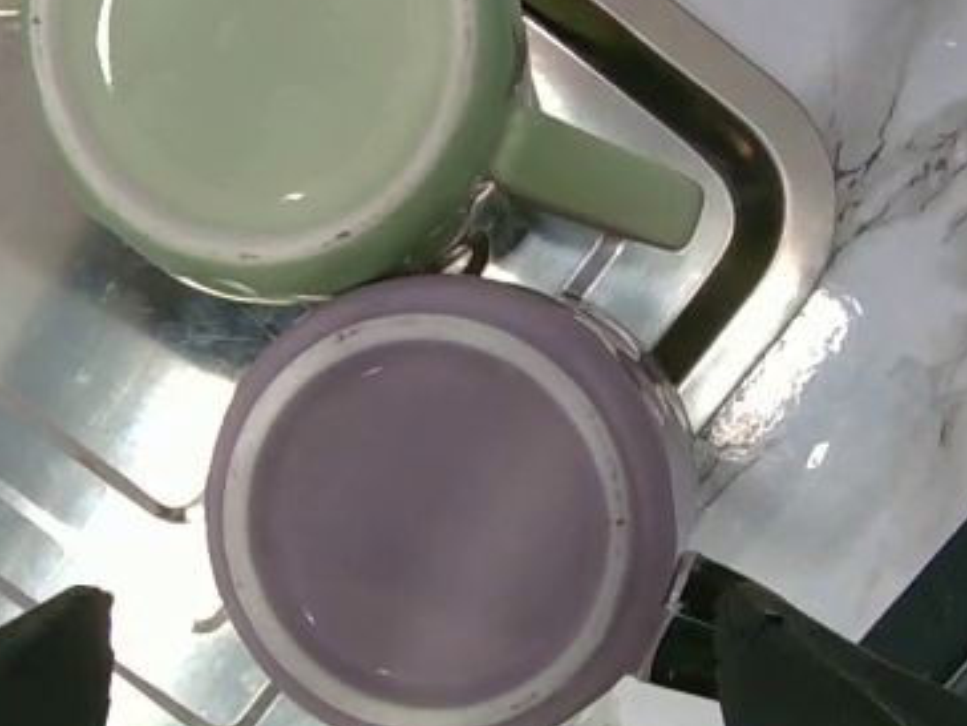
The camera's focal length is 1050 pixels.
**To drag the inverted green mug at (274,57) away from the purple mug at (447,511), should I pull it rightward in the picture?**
no

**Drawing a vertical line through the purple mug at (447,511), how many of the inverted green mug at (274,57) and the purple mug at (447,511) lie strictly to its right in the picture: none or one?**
none

